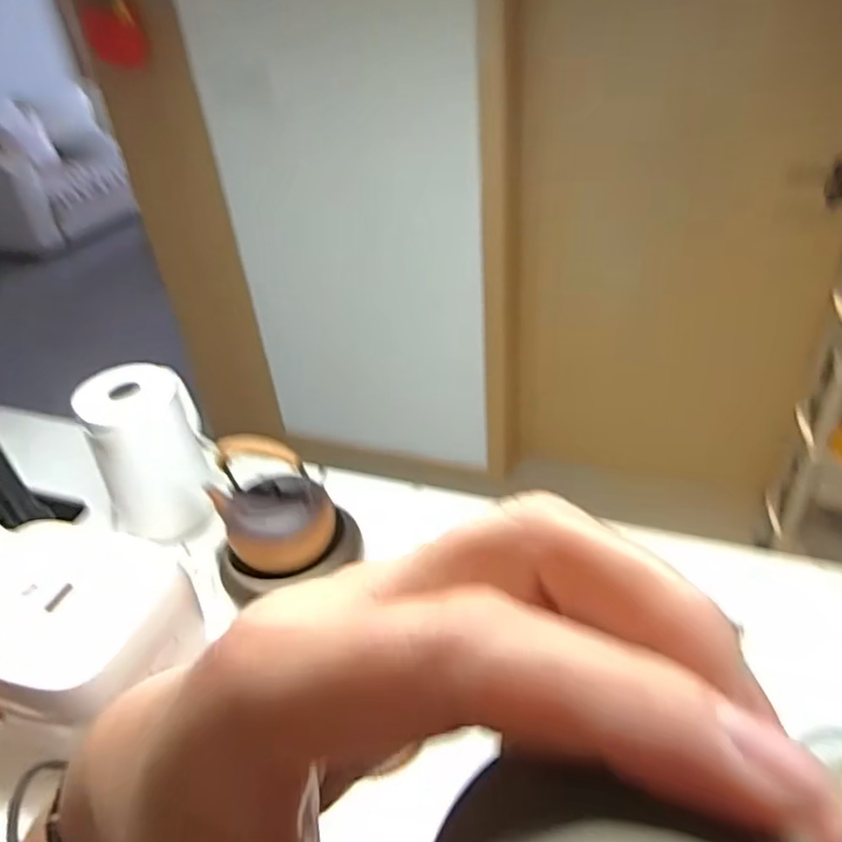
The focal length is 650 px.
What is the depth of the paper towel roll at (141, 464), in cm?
96.2
